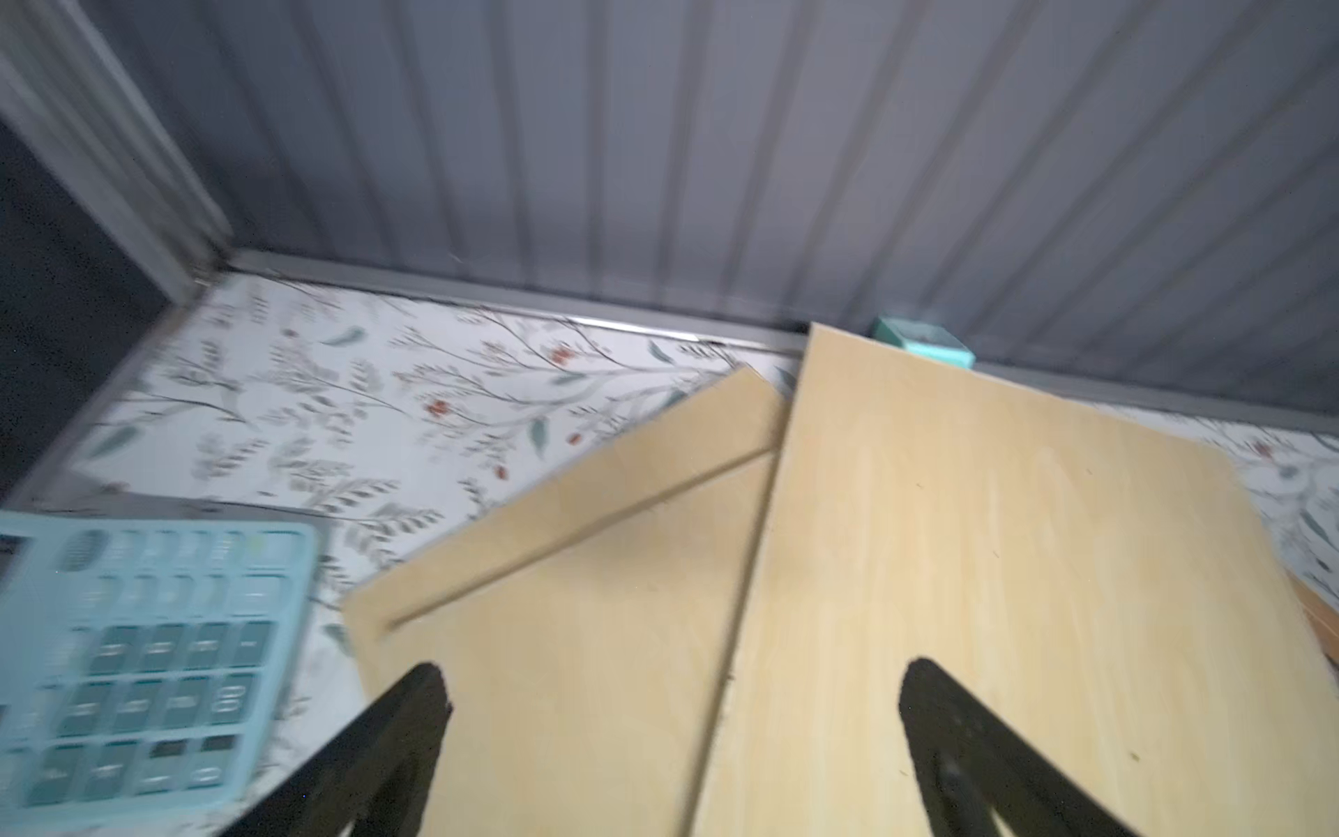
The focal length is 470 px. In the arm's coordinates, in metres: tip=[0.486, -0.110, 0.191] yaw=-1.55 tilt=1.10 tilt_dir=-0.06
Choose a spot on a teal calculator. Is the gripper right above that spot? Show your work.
Teal calculator: at (144, 667)
Going straight down, the gripper lands at: (621, 736)
Gap right in the image: about -0.220 m
Gap up in the image: about 0.025 m
Image right, in the arm's axes = (cos(yaw), sin(yaw)) = (cos(-1.55), sin(-1.55)) = (0.021, -1.000)
Image up, in the arm's axes = (-sin(yaw), cos(yaw)) = (1.000, 0.021)
Move = gap right * image right + gap up * image up = -0.220 * (0.021, -1.000) + 0.025 * (1.000, 0.021) = (0.020, 0.221) m
New position = tip + move = (0.486, -0.110) + (0.020, 0.221) = (0.506, 0.111) m
Length of the move = sqrt(0.020^2 + 0.221^2) = 0.222 m
Lined up (within 0.02 m)? 0.222 >= 0.02, so no
